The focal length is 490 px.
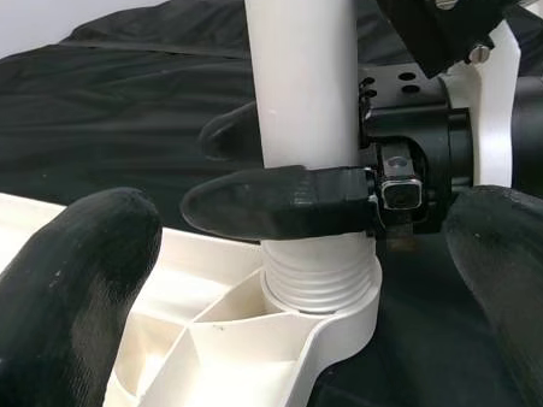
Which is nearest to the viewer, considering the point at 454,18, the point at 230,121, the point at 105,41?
the point at 454,18

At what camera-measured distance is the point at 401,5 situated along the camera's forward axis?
0.14 meters

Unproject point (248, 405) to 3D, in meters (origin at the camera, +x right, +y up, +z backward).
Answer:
(-0.010, -0.090, -0.224)

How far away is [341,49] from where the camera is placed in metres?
0.17

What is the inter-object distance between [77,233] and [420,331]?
21.6 centimetres

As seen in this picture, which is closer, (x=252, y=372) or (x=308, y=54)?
(x=308, y=54)

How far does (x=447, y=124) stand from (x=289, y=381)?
0.12m

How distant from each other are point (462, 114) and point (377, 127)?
0.03 metres

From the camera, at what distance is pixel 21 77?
60.1 centimetres

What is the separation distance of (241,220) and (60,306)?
11.3cm

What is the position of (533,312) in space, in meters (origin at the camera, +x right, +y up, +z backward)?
(0.039, -0.016, -0.075)

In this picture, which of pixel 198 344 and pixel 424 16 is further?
pixel 198 344

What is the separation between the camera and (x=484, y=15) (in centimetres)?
13.6

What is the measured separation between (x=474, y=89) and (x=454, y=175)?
0.093 ft

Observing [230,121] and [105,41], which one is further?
[105,41]

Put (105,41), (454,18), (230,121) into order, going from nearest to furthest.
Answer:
(454,18) → (230,121) → (105,41)

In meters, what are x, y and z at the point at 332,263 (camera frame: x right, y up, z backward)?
(0.026, -0.025, -0.210)

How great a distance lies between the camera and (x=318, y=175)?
0.556ft

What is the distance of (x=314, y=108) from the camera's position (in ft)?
0.56

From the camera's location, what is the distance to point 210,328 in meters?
0.23

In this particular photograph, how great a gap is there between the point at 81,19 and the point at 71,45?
37 mm

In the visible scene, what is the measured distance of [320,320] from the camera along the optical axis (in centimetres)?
22.5

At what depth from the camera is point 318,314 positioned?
0.743 feet
